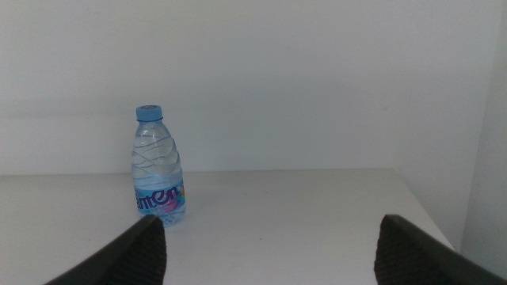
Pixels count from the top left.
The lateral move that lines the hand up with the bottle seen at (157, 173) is 13 cm left.
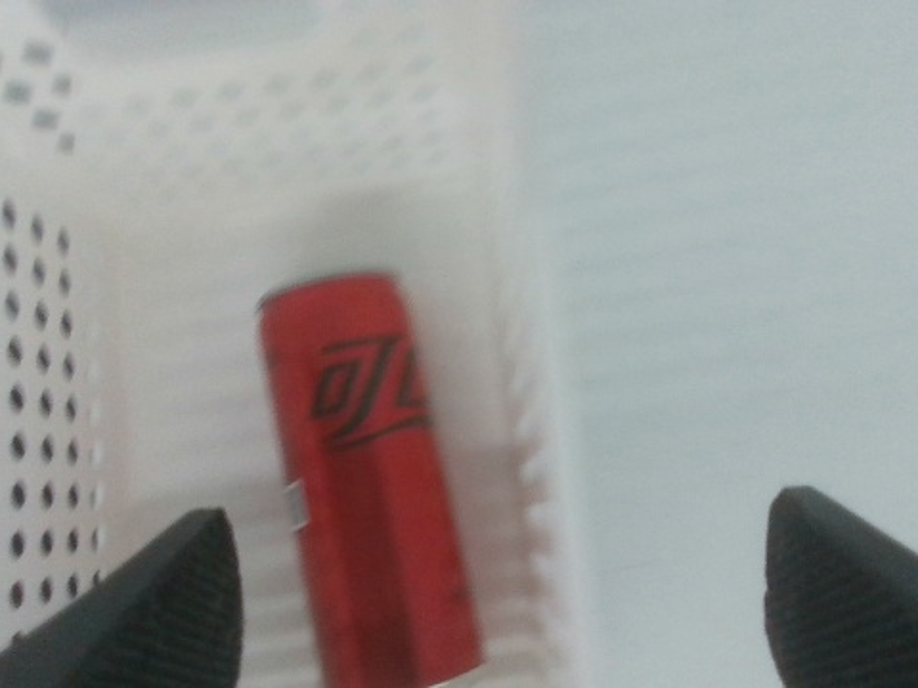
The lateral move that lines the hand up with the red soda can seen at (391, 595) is 3 cm left.
